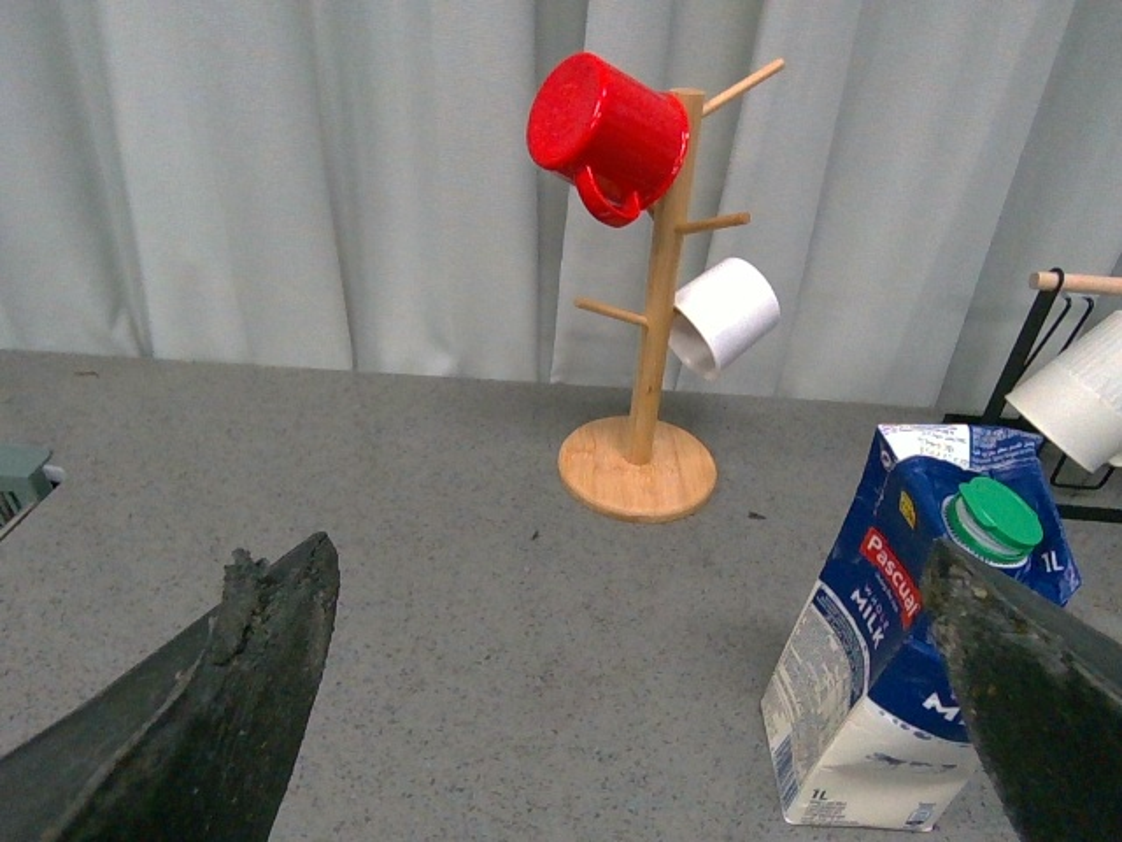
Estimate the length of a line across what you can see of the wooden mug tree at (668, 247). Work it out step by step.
Actual size: about 29.3 cm
Endpoints: (625, 518), (694, 90)
Apparent size = sqrt((694 - 625)^2 + (518 - 90)^2) = 434 px
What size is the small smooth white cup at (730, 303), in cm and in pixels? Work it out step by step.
Actual size: about 8.7 cm
Endpoints: (675, 354), (762, 275)
Apparent size = sqrt((762 - 675)^2 + (354 - 275)^2) = 118 px
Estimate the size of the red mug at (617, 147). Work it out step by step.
Actual size: about 9.1 cm
Endpoints: (533, 105), (674, 177)
Apparent size = sqrt((674 - 533)^2 + (177 - 105)^2) = 158 px
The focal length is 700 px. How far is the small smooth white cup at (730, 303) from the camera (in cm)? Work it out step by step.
Distance from the camera = focal length * actual size / apparent size = 700 * 8.7 / 118 = 51.6 cm
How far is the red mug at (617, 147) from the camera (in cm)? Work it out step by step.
Distance from the camera = focal length * actual size / apparent size = 700 * 9.1 / 158 = 40.3 cm
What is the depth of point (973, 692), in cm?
8.9
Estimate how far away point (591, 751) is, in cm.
37.5
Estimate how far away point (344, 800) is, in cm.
34.5
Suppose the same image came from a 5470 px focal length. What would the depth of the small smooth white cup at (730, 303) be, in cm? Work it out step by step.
Distance from the camera = focal length * actual size / apparent size = 5470 * 8.7 / 118 = 403.3 cm
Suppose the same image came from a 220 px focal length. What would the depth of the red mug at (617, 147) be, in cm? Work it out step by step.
Distance from the camera = focal length * actual size / apparent size = 220 * 9.1 / 158 = 12.7 cm
